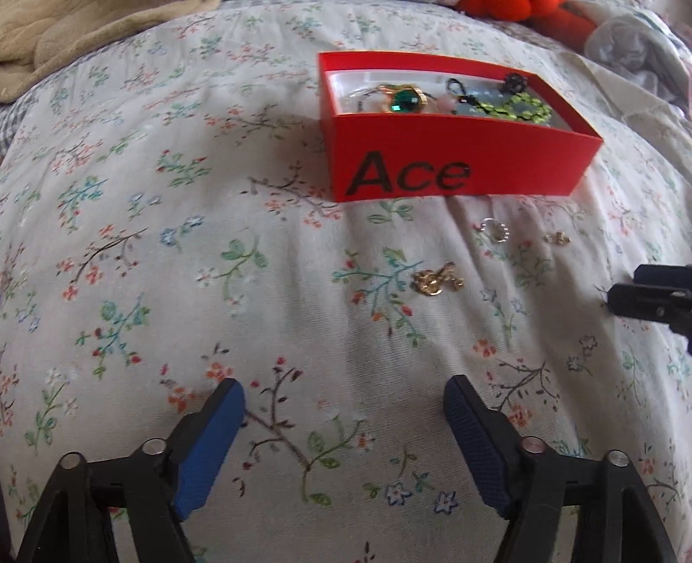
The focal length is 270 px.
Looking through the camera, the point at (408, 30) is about 33.5 cm away.
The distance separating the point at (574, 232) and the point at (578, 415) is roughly 11.8 cm.
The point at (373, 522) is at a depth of 9.1 cm.
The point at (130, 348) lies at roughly 11.6 cm from the camera.
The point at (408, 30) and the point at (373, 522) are 52.2 cm apart.
